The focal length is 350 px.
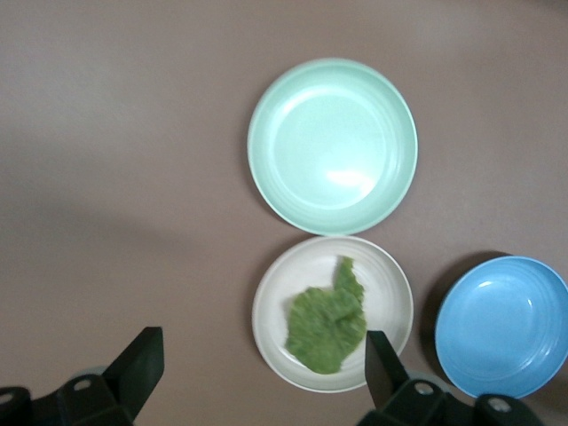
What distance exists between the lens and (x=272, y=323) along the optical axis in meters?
0.418

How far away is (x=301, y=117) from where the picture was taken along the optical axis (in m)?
0.402

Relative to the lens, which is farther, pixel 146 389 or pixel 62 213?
pixel 62 213

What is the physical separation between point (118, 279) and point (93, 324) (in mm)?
63

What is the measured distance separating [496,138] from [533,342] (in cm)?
28.1

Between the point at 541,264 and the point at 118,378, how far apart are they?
49.3 centimetres

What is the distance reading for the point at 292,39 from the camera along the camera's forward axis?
39.9cm

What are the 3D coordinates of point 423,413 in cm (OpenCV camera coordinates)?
(3.7, 5.4, 9.3)

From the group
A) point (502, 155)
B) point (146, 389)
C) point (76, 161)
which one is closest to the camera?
point (146, 389)

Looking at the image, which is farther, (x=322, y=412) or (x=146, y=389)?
(x=322, y=412)

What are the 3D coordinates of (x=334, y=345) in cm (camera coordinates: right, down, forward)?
(5.8, 15.8, 42.2)

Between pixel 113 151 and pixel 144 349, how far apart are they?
0.320 m

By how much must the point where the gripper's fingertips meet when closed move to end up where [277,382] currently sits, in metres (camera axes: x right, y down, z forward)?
(-0.002, 0.150, 0.276)

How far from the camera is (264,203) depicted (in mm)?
416

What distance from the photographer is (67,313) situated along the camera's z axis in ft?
1.314

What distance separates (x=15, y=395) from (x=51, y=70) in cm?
38.7

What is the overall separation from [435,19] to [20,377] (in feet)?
2.147

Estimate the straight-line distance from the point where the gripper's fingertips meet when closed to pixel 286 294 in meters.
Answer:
0.258

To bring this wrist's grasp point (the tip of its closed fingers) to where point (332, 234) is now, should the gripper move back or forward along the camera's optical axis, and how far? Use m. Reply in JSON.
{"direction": "forward", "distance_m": 0.241}

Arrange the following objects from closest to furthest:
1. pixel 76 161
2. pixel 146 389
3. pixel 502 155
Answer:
pixel 146 389 → pixel 76 161 → pixel 502 155

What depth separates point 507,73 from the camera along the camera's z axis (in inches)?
17.06

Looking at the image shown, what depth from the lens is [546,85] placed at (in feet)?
1.446

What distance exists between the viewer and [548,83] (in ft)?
1.446

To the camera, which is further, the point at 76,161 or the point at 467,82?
the point at 467,82

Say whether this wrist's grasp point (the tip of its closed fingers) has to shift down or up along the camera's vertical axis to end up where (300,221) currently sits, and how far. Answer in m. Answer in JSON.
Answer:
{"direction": "up", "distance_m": 0.057}

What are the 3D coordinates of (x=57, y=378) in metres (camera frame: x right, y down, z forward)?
(-0.274, 0.193, 0.407)

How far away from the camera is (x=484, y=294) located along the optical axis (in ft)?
1.487
